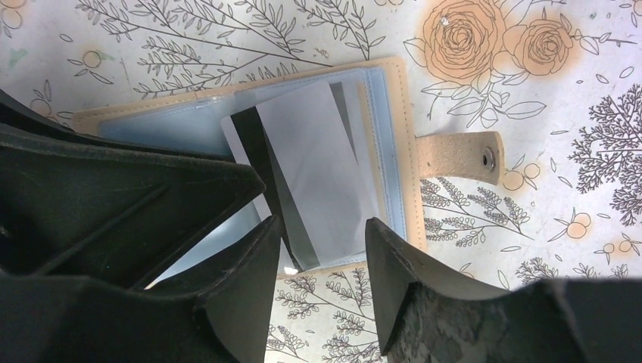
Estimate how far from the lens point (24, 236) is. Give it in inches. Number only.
4.1
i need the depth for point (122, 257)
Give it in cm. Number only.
11.5
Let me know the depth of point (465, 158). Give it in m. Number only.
0.144
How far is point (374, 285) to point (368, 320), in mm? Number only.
77
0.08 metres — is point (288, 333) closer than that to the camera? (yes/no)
No.
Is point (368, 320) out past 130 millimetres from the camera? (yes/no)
Yes.
